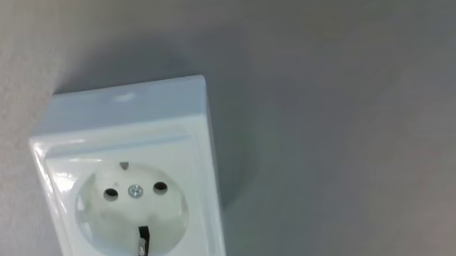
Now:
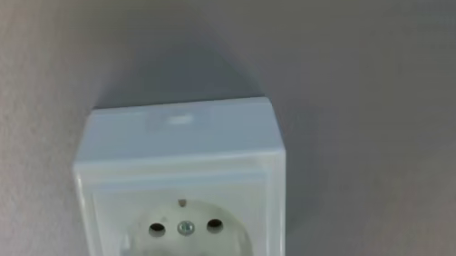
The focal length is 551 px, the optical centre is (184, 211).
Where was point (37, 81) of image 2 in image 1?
[3, 73]
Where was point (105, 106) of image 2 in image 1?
[64, 91]
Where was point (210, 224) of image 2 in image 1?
[156, 187]
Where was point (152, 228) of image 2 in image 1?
[107, 193]
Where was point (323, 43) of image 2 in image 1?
[247, 23]
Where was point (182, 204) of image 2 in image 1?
[125, 167]
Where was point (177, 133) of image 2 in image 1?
[119, 108]
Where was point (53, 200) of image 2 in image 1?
[27, 178]
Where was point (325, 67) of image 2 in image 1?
[252, 45]
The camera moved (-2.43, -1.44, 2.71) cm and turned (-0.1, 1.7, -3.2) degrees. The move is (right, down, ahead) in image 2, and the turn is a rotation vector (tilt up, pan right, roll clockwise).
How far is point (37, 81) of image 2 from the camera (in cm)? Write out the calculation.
Match in image 1: (3, 73)
Lens distortion: small
Corrected for the turn = (3, 73) rotated by (0.1, -1.7, 3.2) degrees = (-7, 60)
Shift in x = -7 - 37 = -44 px
Pixels from centre = -7 - 184 = -191 px
Depth = (focal length * move right - pixels from centre * move ahead) / shift = (551 * (-2.43) - (-191) * 2.71) / (-44) = (-1338.93 - (-517.61)) / (-44) = -821.32 / (-44) = 18.7 cm
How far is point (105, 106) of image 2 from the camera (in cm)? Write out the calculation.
Match in image 1: (64, 91)
Lens distortion: small
Corrected for the turn = (64, 91) rotated by (0.1, -1.7, 3.2) degrees = (54, 82)
Shift in x = 54 - 105 = -51 px
Pixels from centre = 54 - 184 = -130 px
Depth = (focal length * move right - pixels from centre * move ahead) / shift = (551 * (-2.43) - (-130) * 2.71) / (-51) = (-1338.93 - (-352.3)) / (-51) = -986.63 / (-51) = 19.3 cm
